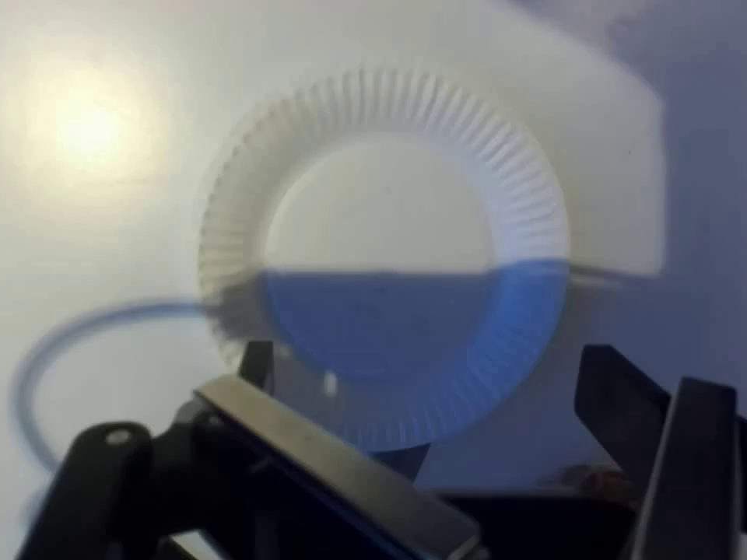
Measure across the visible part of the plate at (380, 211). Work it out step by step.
Actual size ≈ 22.5 cm
Edges: (227, 149), (543, 346)
Apparent size = √((543 − 227)² + (346 − 149)²) = 372 px
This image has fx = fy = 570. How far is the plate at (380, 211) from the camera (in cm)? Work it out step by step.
Distance = focal length × actual size / apparent size = 570 × 22.5 / 372 = 34.5 cm
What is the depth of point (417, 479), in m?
0.362
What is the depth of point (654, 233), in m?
0.365
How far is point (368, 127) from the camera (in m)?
0.323
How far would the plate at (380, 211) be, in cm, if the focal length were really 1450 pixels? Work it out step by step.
Distance = focal length × actual size / apparent size = 1450 × 22.5 / 372 = 87.7 cm
